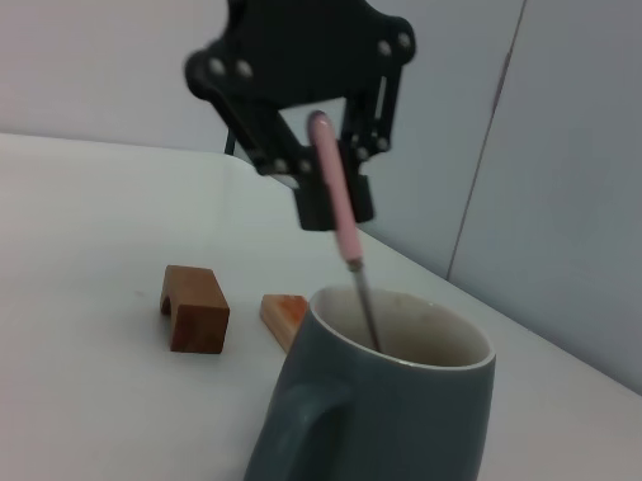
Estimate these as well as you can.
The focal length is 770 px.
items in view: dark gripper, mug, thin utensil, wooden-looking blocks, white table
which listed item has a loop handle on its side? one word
mug
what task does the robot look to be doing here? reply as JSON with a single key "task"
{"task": "putting a thin pink-handled utensil into a mug or taking it out"}
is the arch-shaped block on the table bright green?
No, the arch-shaped block is brown.
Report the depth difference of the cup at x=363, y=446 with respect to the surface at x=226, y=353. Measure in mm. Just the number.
-159
